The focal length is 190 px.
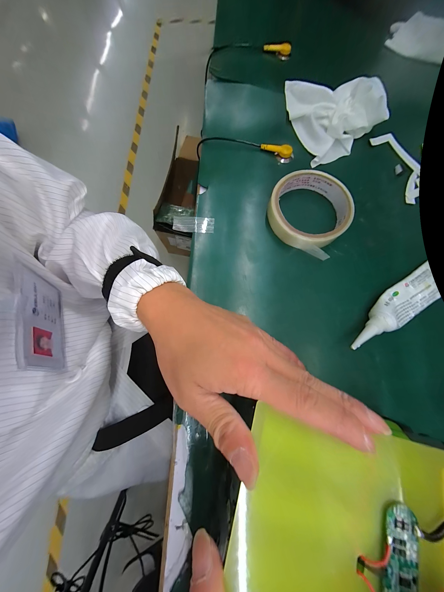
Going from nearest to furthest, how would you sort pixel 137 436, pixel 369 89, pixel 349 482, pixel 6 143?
pixel 349 482 < pixel 6 143 < pixel 369 89 < pixel 137 436

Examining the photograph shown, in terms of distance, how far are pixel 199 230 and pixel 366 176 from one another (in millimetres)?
231

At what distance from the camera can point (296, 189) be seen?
0.242 m

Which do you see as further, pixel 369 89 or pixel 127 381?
pixel 127 381

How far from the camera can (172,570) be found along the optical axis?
158mm

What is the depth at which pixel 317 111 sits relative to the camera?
0.820 feet

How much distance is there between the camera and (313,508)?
11.9 cm

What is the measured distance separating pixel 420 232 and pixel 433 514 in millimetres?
260

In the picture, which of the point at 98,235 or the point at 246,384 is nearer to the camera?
the point at 246,384

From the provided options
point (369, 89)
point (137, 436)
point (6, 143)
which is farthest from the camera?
point (137, 436)

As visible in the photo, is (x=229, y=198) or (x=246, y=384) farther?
(x=229, y=198)

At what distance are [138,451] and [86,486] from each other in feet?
0.259

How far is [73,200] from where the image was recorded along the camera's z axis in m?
0.213

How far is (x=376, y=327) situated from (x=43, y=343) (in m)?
0.318

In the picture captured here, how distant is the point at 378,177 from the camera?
9.93 inches

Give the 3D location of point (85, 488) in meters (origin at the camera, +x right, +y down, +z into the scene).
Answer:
(-0.198, 0.280, 0.280)

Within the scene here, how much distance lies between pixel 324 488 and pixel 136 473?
0.307 meters

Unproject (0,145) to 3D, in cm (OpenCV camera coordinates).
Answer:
(-20.3, -13.8, 17.6)

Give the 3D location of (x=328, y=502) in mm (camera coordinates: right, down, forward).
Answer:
(66, 127, 119)

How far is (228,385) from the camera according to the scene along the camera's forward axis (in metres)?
0.124

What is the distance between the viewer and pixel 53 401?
21.4 centimetres

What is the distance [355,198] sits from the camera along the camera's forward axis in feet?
0.804

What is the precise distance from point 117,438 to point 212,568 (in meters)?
0.253
